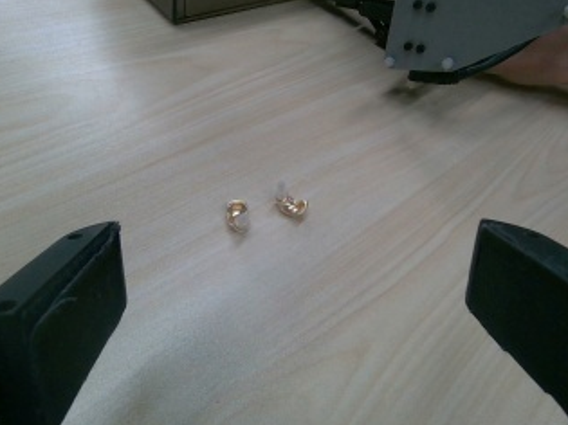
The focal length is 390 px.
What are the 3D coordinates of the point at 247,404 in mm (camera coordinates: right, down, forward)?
(-12, 65, 132)

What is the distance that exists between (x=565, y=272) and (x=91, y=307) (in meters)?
0.089

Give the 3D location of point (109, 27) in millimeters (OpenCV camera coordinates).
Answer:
(-110, -116, 235)

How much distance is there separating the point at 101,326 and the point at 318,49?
0.248m

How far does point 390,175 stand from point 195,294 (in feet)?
0.406

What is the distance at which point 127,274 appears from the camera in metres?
0.148

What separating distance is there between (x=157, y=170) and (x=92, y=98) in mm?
60

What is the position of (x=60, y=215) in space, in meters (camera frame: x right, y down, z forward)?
(-0.093, 0.001, 0.156)

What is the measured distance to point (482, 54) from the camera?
21.0 cm

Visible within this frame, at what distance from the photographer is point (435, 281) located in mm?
180

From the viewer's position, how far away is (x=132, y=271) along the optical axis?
0.149m

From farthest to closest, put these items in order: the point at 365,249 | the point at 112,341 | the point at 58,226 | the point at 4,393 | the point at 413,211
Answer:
the point at 413,211 → the point at 365,249 → the point at 58,226 → the point at 112,341 → the point at 4,393

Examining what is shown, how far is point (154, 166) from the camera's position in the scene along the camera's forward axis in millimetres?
181

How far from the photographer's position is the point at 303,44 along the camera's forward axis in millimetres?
276

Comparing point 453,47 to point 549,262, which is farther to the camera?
point 453,47

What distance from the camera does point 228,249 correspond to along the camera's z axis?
0.165 m

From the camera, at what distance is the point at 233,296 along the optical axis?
15.3cm

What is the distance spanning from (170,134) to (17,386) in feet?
0.508

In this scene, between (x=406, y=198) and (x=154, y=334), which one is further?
(x=406, y=198)

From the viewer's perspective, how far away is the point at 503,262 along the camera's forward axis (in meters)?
0.085

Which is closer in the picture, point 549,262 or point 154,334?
point 549,262

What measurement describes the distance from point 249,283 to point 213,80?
13.2cm

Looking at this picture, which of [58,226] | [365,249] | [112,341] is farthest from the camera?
[365,249]
